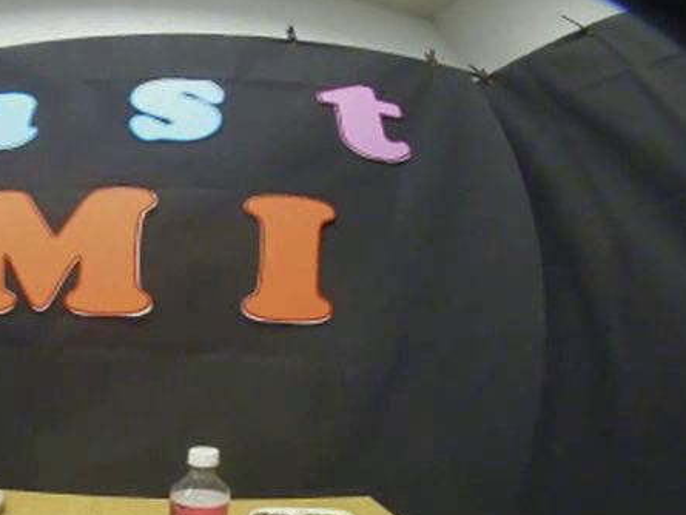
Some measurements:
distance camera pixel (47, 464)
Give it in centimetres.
67.9 centimetres
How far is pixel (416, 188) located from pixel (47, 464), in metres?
0.945 metres
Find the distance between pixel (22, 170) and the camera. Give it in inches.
32.5 inches
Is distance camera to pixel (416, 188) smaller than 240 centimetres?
yes
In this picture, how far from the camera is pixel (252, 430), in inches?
31.9 inches
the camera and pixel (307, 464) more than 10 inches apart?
yes
